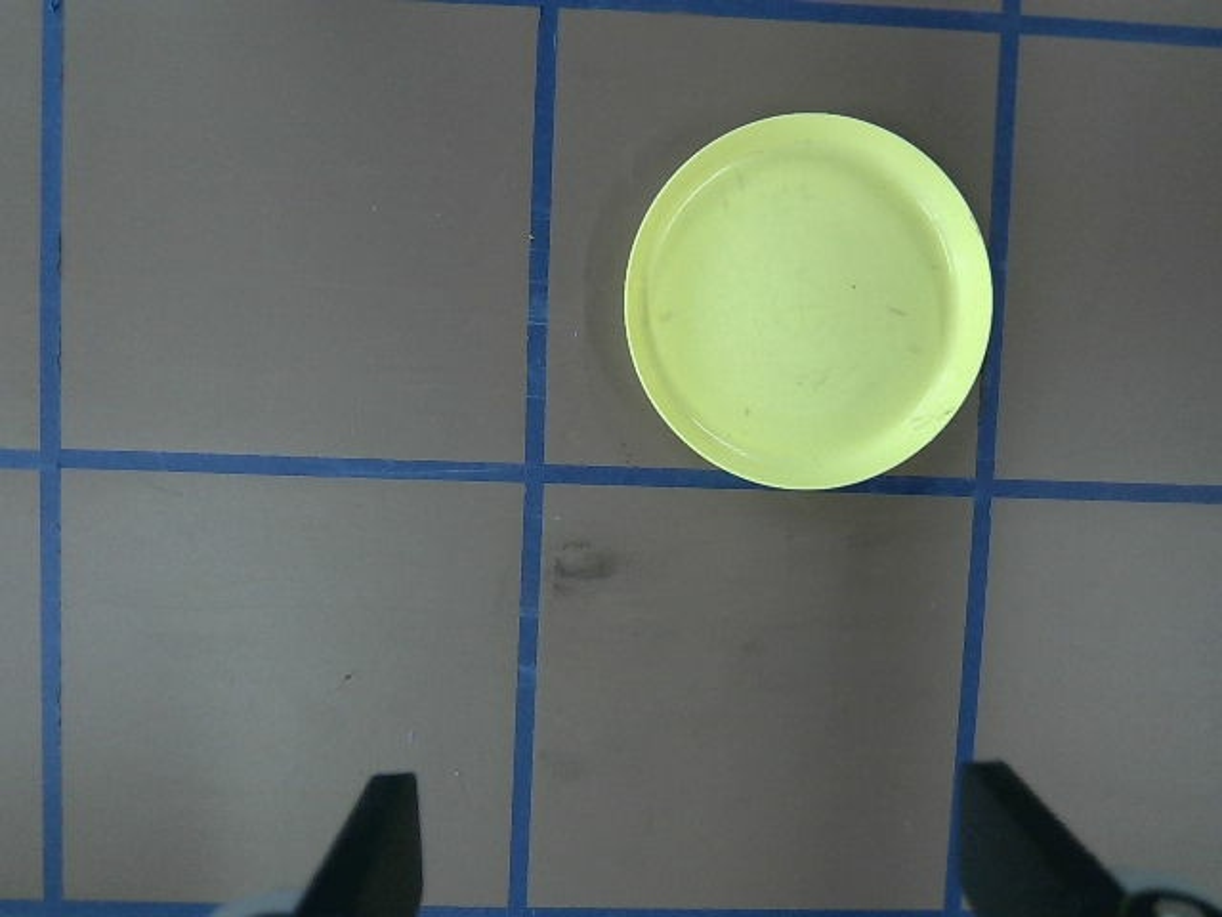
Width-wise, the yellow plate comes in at 18.3 cm.
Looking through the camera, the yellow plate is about 45.1 cm away.
